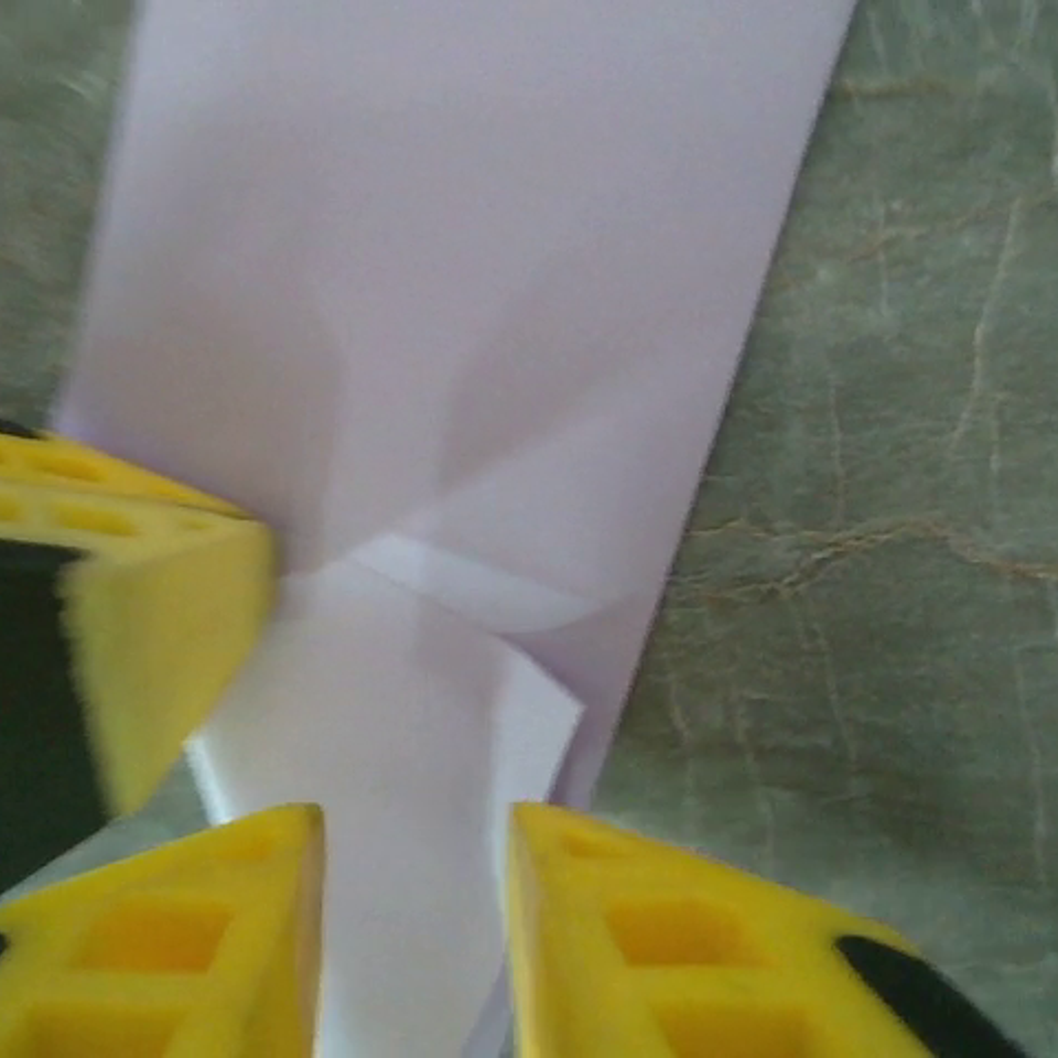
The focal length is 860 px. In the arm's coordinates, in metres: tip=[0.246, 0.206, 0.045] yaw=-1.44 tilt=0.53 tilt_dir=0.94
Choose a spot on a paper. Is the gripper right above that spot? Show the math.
Paper: at (435, 252)
Spot straight below the gripper: (500, 756)
Offset right in the picture ≈ -0.009 m
Offset up in the picture ≈ 0.069 m
Picture right, in the arm's axes = (cos(yaw), sin(yaw)) = (cos(-1.44), sin(-1.44)) = (0.130, -0.991)
Picture up, in the arm's axes = (-sin(yaw), cos(yaw)) = (0.991, 0.130)
Move = offset right × picture right + offset up × picture up = -0.009 × (0.130, -0.991) + 0.069 × (0.991, 0.130) = (0.067, 0.018) m
Target = tip + move = (0.246, 0.206) + (0.067, 0.018) = (0.313, 0.224) m
Distance to move = √(0.067² + 0.018²) = 0.069 m
Lined up (within 0.02 m)? 0.069 ≥ 0.02, so no
